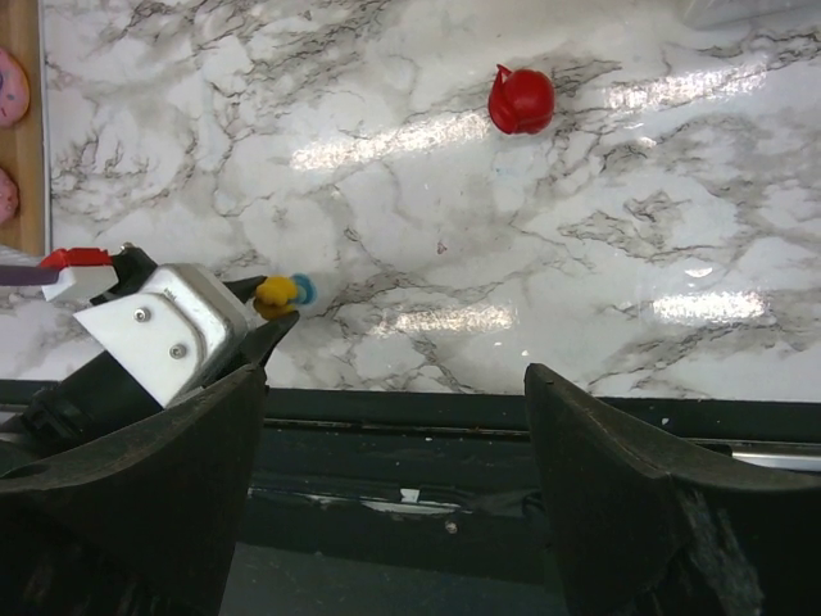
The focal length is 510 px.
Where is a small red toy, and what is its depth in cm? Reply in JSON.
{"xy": [522, 95], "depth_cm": 26.9}
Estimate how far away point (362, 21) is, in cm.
33.2
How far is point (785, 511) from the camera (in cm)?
4.6
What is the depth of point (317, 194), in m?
0.374
